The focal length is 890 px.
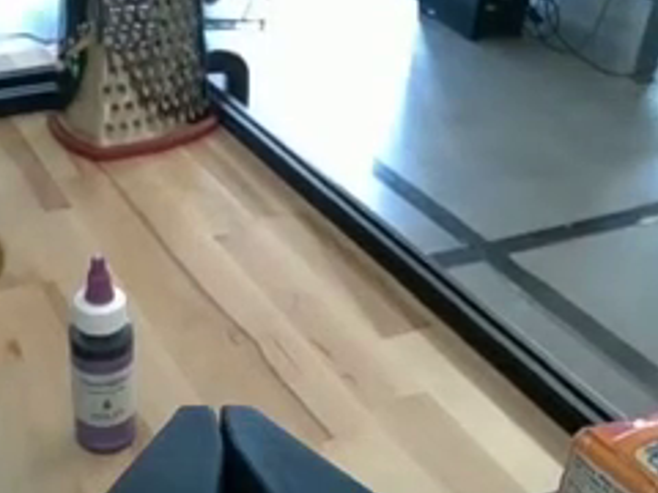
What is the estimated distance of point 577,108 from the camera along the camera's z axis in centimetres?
324.2

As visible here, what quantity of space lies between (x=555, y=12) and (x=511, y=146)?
1.10 m

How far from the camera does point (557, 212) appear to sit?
2.60m

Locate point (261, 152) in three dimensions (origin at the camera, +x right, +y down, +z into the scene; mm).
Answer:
(-64, -86, 822)

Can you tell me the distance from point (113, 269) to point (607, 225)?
2109 millimetres

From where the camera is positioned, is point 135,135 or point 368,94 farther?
point 368,94

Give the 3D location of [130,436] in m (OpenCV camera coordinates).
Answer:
(-0.112, 0.107, 0.489)

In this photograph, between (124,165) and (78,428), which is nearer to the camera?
(78,428)

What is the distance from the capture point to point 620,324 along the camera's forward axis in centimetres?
217.0

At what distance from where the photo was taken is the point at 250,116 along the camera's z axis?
862 millimetres

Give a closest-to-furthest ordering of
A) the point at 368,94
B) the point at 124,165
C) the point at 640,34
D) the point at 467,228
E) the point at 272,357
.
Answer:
the point at 272,357
the point at 124,165
the point at 467,228
the point at 368,94
the point at 640,34

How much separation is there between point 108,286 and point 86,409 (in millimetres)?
76

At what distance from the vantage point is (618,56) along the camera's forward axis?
360.0cm

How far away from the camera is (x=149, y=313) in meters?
0.60

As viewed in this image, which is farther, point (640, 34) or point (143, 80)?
point (640, 34)

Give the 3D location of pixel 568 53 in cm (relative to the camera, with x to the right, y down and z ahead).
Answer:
(89.0, -73.7, 372.8)

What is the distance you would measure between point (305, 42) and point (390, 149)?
0.99 metres

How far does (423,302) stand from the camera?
64.7cm

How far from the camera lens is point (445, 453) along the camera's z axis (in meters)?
0.52

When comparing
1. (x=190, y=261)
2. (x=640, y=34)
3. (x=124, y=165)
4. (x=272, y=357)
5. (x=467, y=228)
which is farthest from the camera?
(x=640, y=34)

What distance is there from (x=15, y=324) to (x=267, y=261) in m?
0.20

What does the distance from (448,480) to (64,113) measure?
0.52m

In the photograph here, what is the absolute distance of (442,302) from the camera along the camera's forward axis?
24.91 inches
